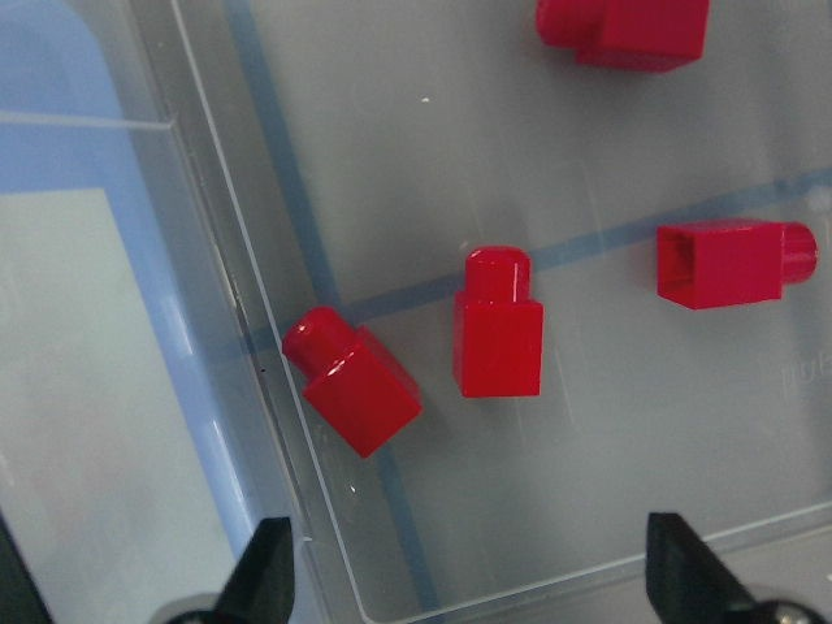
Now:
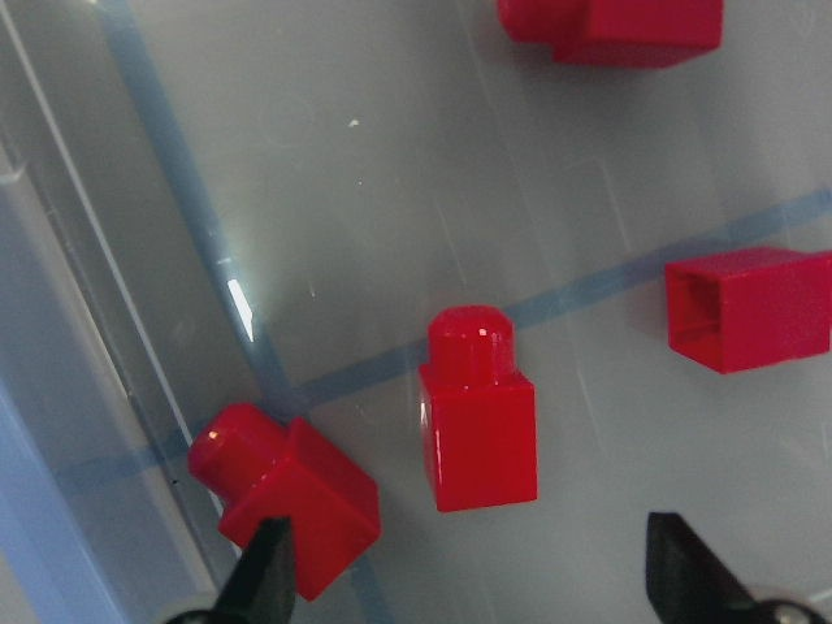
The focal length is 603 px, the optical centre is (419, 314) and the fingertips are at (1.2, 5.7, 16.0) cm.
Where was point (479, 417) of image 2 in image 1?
[499, 325]
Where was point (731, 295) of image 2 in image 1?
[702, 248]
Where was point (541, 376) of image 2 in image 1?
[550, 307]
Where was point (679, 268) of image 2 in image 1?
[667, 229]
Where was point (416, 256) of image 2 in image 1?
[461, 208]
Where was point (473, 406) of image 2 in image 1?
[496, 316]
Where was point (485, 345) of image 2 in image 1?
[509, 271]
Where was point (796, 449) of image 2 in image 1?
[749, 378]
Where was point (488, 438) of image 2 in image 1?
[504, 342]
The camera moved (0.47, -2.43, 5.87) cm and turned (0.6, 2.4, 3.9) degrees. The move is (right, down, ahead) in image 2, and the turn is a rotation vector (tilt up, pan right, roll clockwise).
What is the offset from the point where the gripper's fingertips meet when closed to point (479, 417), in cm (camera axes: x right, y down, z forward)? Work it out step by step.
Same point in image 1: (499, 325)
Lens distortion: small
With the camera's turn undone = (499, 325) rotated by (-0.6, -2.4, -3.9) degrees = (474, 327)
Shift in y = 327 - 417 = -90 px
Pixels from centre = 327 - 314 = 13 px
Depth = (focal length × move down - pixels from centre × move ahead) / shift = (603 × (-2.43) - 13 × 5.87) / (-90) = (-1465.29 - 76.31) / (-90) = -1541.6 / (-90) = 17.1 cm
Right of the camera = (x - centre x) × depth / focal length = (479 - 419) × 17.1 / 603 = 1.7 cm
Down from the camera = (y - centre y) × depth / focal length = (417 - 314) × 17.1 / 603 = 2.9 cm
Offset = (right, down, depth) - fingertips = (1.7, 2.9, 17.1) - (1.2, 5.7, 16.0) = (0.5, -2.8, 1.1) cm
Is that point where the fingertips would close? no
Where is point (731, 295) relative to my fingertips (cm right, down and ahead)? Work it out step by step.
Same point in image 1: (702, 248)
Lens distortion: small
With the camera's turn undone = (702, 248) rotated by (-0.6, -2.4, -3.9) degrees = (667, 238)
Shift in x = 667 - 731 = -64 px
Pixels from centre = 667 - 419 = 248 px
Depth = (focal length × move right - pixels from centre × move ahead) / shift = (603 × 0.47 - 248 × 5.87) / (-64) = (283.41 - 1455.76) / (-64) = -1172.35 / (-64) = 18.3 cm
Right of the camera = (x - centre x) × depth / focal length = (731 - 419) × 18.3 / 603 = 9.5 cm
Down from the camera = (y - centre y) × depth / focal length = (295 - 314) × 18.3 / 603 = -0.6 cm
Offset = (right, down, depth) - fingertips = (9.5, -0.6, 18.3) - (1.2, 5.7, 16.0) = (8.3, -6.3, 2.3) cm
Is that point where the fingertips would close? no
